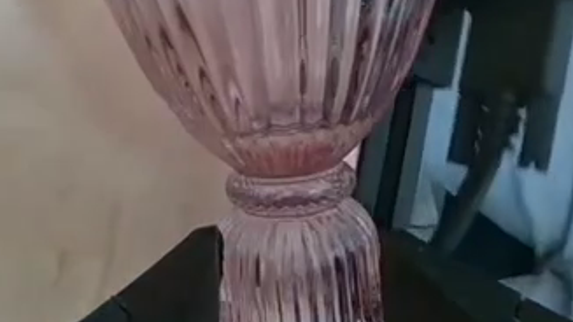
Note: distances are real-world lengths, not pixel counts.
**Question:** need distance the spot at [170, 270] to the spot at [272, 228]
**Answer:** 2.0cm

**Question:** Could you tell me how far apart the spot at [130, 289] and the spot at [403, 259] really are?
**Answer:** 4.3cm

**Question:** Quick one: depth of the spot at [170, 270]?
**Answer:** 8.4cm

